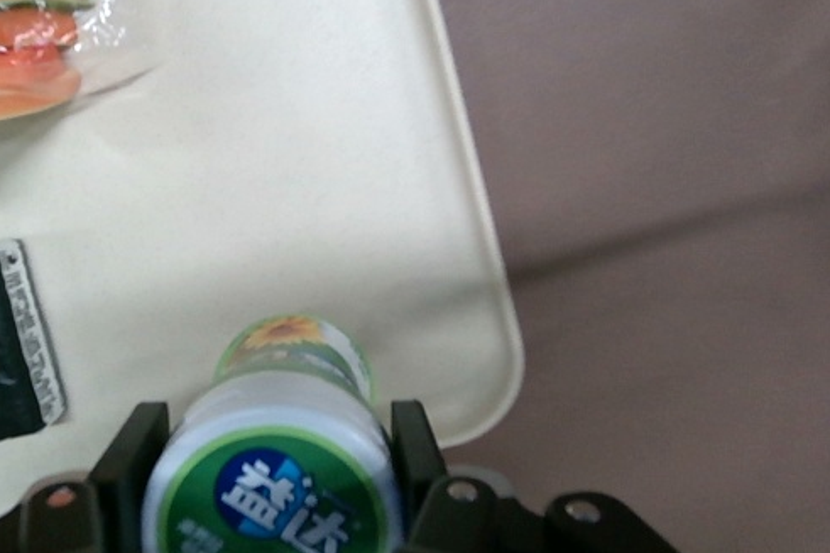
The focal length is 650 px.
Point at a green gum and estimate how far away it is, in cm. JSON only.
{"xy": [271, 492], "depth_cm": 12.9}
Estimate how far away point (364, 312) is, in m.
0.258
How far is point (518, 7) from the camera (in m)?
0.247
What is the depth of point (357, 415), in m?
0.136
